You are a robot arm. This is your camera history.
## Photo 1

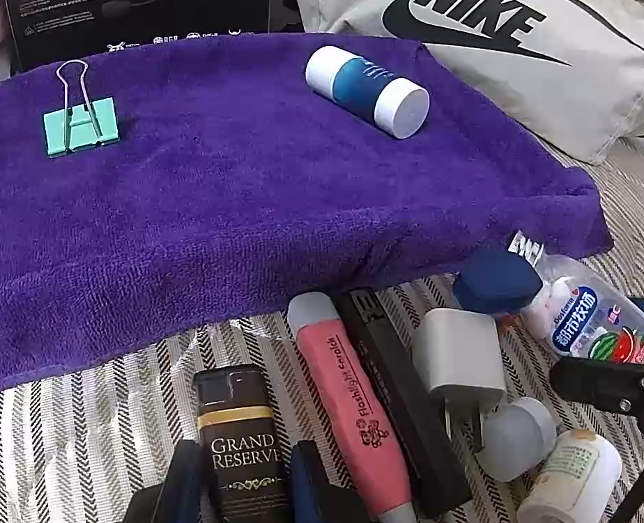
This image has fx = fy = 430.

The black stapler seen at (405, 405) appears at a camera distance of 117 millimetres.
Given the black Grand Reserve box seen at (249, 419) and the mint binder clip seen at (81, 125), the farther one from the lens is the mint binder clip.
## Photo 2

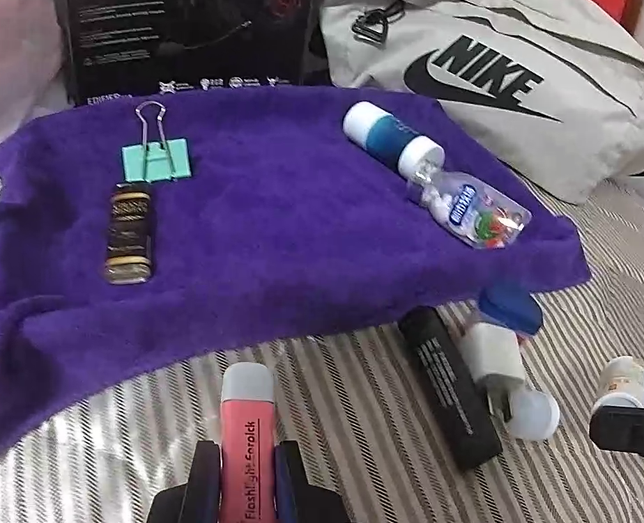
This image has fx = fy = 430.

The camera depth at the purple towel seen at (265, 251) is 228 millimetres.
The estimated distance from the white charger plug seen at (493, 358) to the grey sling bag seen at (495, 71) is 275 millimetres.
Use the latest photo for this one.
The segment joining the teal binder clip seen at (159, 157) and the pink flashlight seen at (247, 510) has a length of 224 millimetres.
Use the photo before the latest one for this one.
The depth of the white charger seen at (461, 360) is 125 millimetres.
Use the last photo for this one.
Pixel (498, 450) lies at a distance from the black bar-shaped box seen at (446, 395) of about 34 millimetres.
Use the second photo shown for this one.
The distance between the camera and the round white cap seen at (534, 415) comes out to 167 millimetres.
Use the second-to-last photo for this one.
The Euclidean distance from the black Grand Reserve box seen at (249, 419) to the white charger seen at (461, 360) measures 67 millimetres.
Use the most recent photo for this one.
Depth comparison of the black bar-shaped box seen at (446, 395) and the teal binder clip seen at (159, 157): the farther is the teal binder clip.
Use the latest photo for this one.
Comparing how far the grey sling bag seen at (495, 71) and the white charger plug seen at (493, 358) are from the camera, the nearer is the white charger plug.
